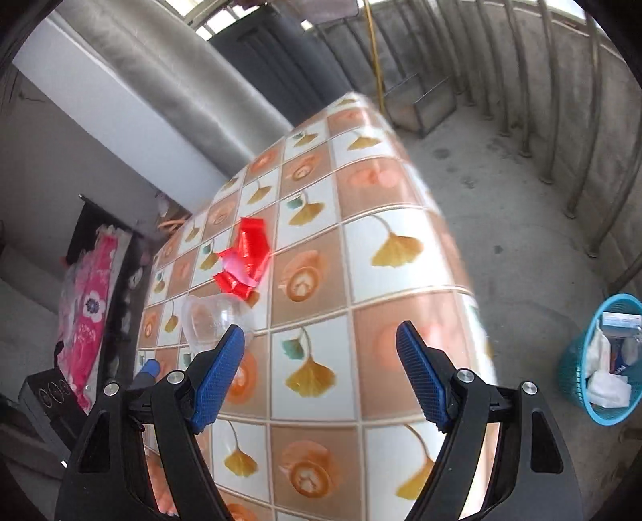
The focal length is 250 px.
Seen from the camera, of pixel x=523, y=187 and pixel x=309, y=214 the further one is pixel x=523, y=187.
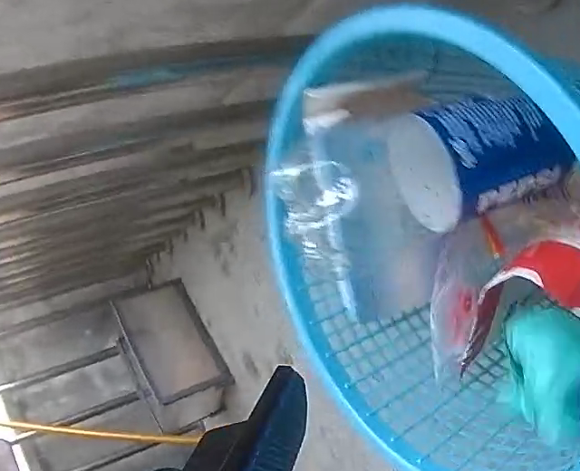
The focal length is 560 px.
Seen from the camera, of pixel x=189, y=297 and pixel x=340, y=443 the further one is pixel x=189, y=297.
